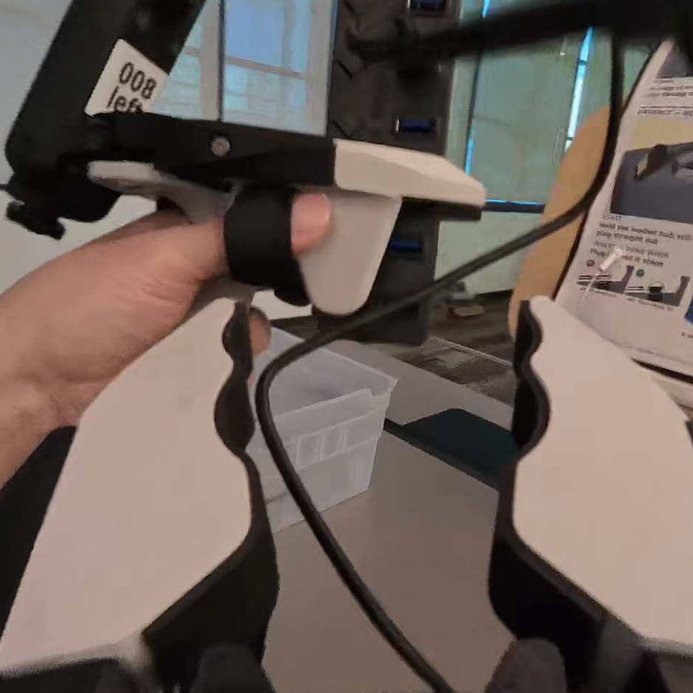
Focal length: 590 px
Pick the farther one: the spot at pixel (76, 558) or the spot at pixel (228, 224). The spot at pixel (228, 224).
What's the z-distance of the spot at pixel (281, 155) from the camera? Round it. 19cm.
In terms of distance from the camera, does the spot at pixel (183, 233) exceed the spot at pixel (191, 521)? Yes or no? Yes.
Tell me how far into the scene the spot at pixel (534, 562) sits, measured from the camera. Round it. 7cm.
I'm wondering how far the spot at pixel (139, 268) is from the spot at pixel (183, 233). Round it. 2cm.
Please compute the straight-line distance between the spot at pixel (228, 224) and the spot at pixel (191, 521). Round it. 13cm.
